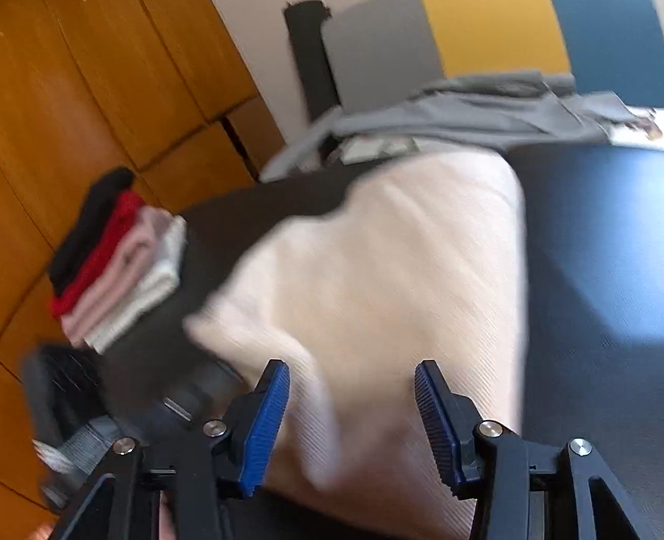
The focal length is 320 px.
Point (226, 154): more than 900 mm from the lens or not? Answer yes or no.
yes
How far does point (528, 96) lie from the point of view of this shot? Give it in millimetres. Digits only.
593
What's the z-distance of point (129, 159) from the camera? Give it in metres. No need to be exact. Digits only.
0.86
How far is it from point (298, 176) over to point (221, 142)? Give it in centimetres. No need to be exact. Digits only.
79
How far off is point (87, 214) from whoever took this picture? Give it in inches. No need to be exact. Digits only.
16
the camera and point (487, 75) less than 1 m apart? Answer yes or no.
yes
